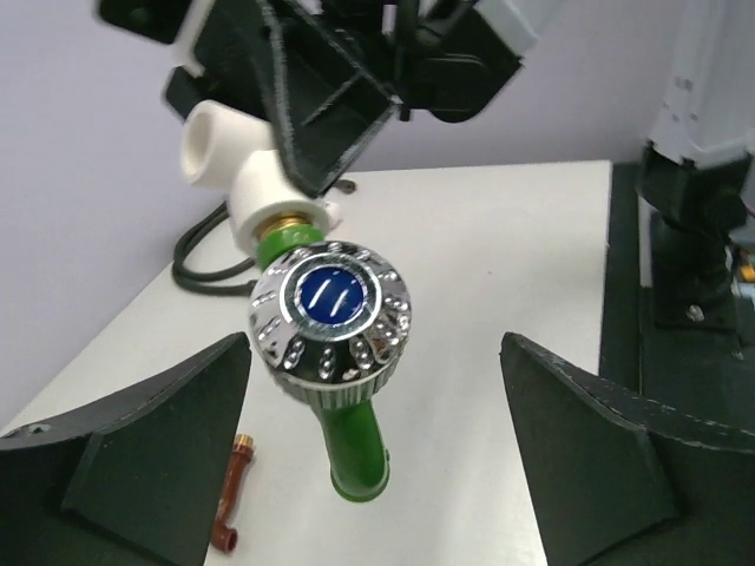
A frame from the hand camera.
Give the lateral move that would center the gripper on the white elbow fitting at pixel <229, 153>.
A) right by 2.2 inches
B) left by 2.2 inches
B
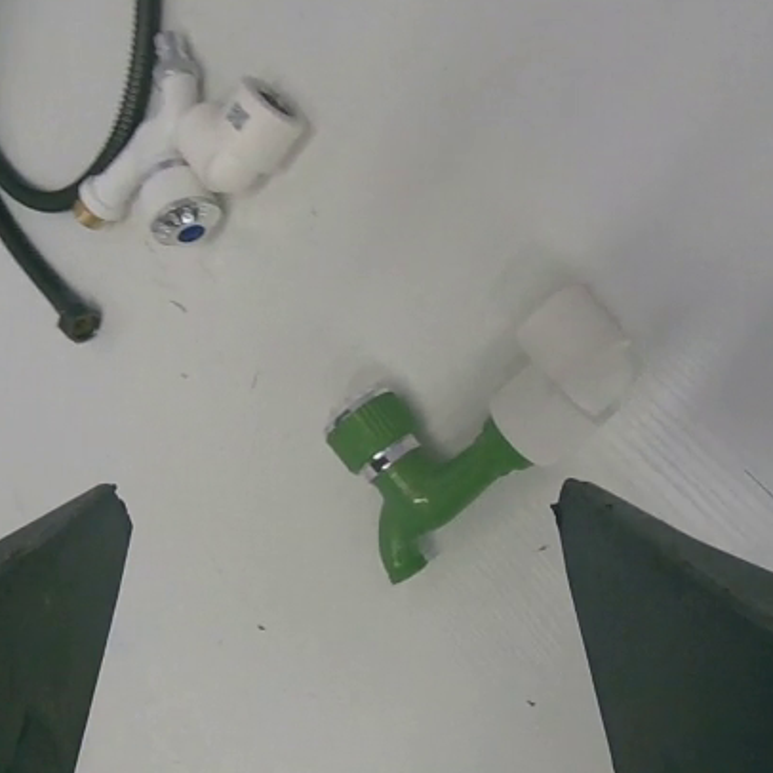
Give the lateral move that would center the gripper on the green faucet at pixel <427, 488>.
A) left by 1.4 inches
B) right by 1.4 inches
B
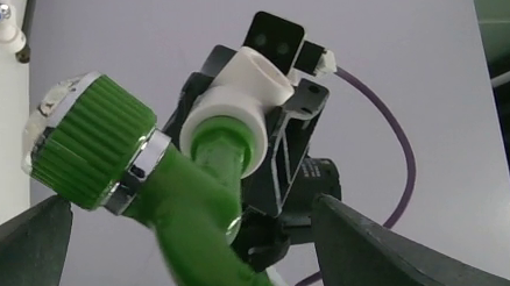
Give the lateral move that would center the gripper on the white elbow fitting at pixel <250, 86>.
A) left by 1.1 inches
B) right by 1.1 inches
B
